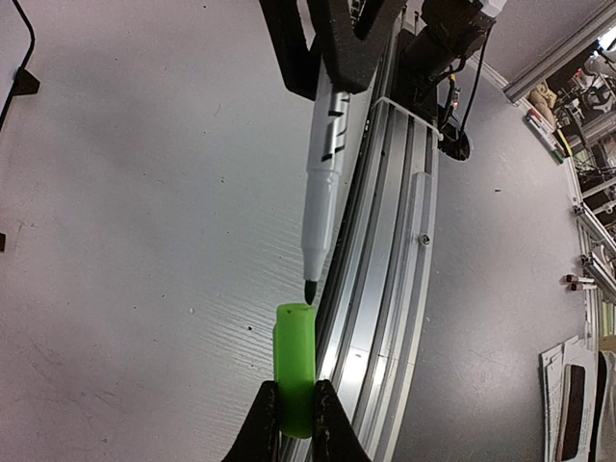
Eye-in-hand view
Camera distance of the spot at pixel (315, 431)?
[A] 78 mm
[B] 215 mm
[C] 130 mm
A
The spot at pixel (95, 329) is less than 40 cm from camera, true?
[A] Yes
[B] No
A
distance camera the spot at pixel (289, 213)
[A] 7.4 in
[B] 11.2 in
B
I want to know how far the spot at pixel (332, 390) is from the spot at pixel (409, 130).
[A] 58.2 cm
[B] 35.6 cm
B
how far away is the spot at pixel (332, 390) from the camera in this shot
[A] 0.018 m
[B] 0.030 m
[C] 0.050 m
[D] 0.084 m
D
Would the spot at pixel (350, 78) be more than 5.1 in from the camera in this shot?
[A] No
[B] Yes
A
